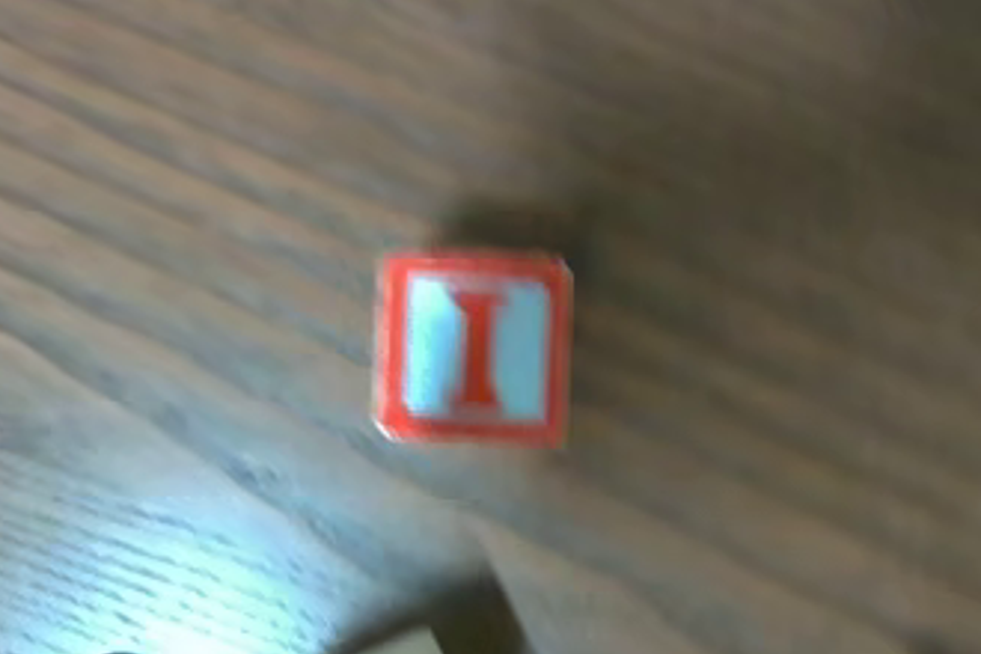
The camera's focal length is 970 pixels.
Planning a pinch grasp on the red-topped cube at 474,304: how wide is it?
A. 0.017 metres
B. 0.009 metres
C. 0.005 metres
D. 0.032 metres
D

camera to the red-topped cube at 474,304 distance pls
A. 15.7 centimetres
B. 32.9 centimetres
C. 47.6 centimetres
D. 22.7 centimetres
A

